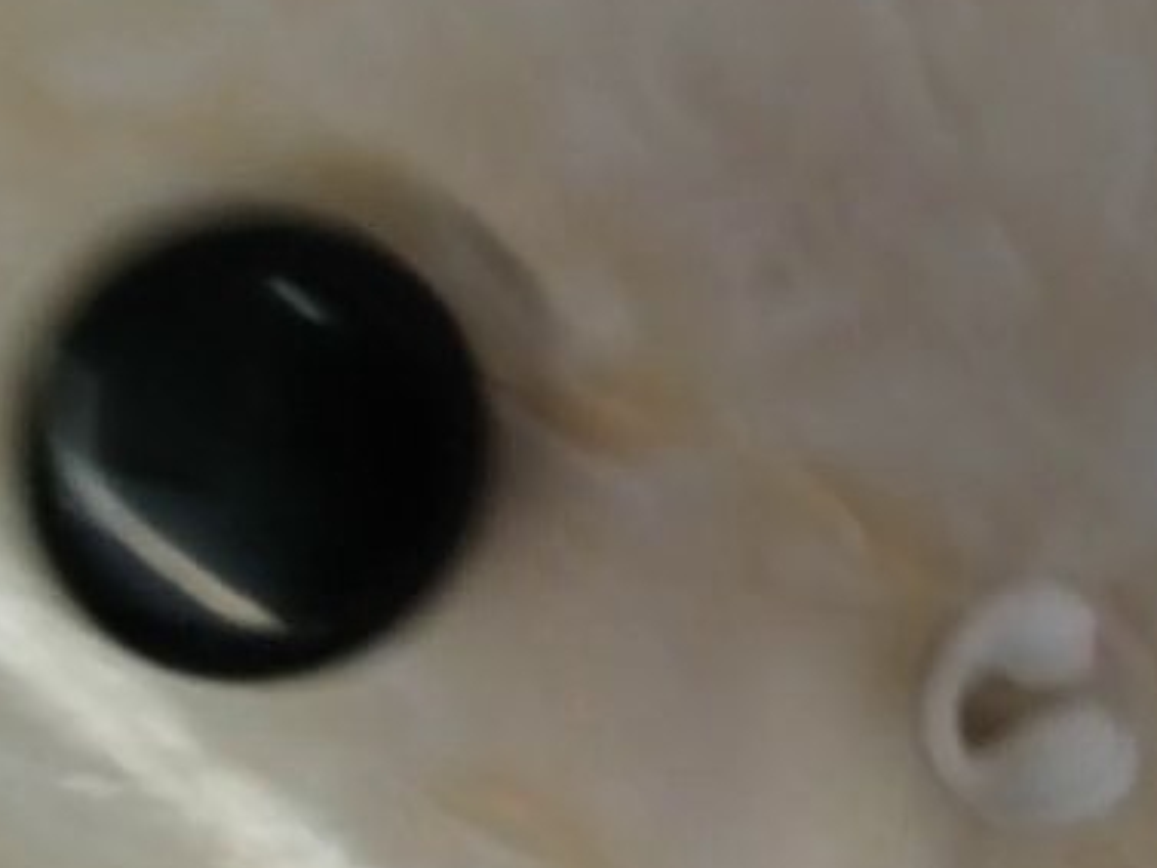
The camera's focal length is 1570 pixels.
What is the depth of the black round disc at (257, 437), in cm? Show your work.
Actual size ≈ 4.7 cm
Opposite edges: (257, 216), (257, 676)
Size in the image = 676 - 216 = 460 px
Depth = focal length * actual size / size in the image = 1570 * 4.7 / 460 = 16.0 cm
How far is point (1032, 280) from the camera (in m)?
0.180
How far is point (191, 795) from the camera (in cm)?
16.3
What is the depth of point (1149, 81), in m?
0.182
